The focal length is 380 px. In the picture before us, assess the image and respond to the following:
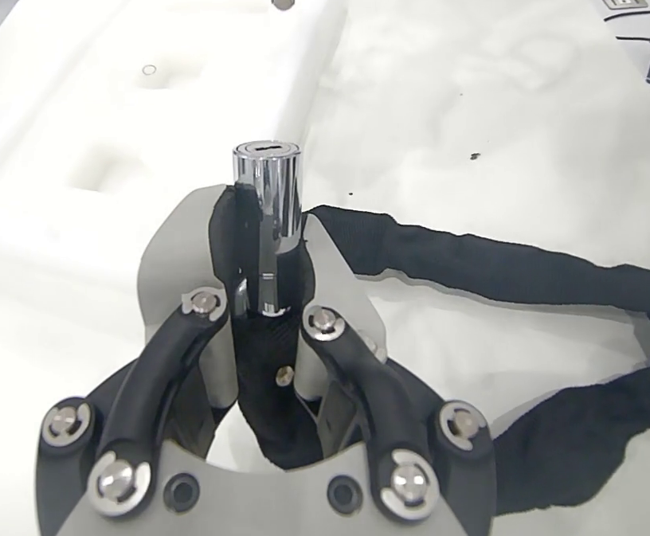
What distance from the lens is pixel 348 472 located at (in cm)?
7.2

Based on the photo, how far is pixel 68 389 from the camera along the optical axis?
0.617 feet

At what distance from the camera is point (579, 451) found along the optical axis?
163mm

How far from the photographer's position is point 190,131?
0.220 meters

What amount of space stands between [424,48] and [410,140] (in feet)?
0.318

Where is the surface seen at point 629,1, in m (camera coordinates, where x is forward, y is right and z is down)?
(1.098, 0.904, -0.775)

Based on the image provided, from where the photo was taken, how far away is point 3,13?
1.585m

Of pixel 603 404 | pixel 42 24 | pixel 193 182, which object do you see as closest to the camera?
pixel 603 404

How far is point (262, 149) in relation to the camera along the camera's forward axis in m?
0.107

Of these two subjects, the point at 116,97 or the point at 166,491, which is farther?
the point at 116,97

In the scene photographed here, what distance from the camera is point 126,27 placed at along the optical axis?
27.5 centimetres

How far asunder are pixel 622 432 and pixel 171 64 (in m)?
0.331

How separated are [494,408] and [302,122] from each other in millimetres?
197

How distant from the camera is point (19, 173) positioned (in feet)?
0.696

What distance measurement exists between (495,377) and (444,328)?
0.097 ft

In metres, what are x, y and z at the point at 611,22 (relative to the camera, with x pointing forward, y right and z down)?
(1.068, 0.815, -0.687)

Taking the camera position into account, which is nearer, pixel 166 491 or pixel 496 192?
pixel 166 491

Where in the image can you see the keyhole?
(264, 146)
